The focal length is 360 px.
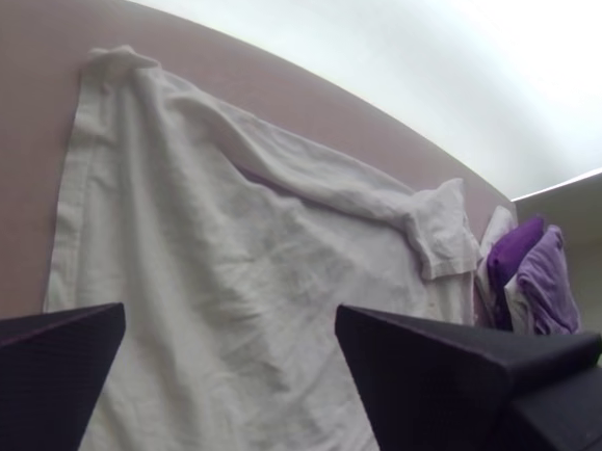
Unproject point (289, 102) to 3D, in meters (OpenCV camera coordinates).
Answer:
(-0.010, -0.143, 0.400)

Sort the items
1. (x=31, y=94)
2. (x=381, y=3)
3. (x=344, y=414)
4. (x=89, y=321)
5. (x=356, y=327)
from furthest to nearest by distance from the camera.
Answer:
(x=381, y=3) > (x=344, y=414) > (x=31, y=94) > (x=356, y=327) > (x=89, y=321)

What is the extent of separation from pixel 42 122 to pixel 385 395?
0.305m

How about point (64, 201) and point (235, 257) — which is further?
point (235, 257)

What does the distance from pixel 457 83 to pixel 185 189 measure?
22.65 inches

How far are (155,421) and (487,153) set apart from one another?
92.4cm

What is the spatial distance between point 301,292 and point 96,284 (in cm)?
18.5

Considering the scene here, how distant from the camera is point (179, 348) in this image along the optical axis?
10.34 inches

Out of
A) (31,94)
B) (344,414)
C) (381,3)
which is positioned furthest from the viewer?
(381,3)

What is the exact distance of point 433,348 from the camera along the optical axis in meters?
0.067

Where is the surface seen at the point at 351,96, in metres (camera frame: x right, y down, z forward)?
(0.076, -0.179, 0.477)

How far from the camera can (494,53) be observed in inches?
20.80

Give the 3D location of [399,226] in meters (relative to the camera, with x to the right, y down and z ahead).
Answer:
(0.134, 0.001, 0.470)

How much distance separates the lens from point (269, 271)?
1.067 ft

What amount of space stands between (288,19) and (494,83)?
1.391 ft

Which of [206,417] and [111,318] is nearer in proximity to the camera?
[111,318]

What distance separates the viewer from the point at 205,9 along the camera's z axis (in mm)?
456

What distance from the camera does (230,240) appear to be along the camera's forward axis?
0.311 m

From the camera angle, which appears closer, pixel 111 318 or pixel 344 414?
pixel 111 318

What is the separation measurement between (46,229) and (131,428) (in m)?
0.171

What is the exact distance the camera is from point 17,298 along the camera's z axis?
196 mm

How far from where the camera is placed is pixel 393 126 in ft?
1.710

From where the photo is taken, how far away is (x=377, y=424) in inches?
3.36
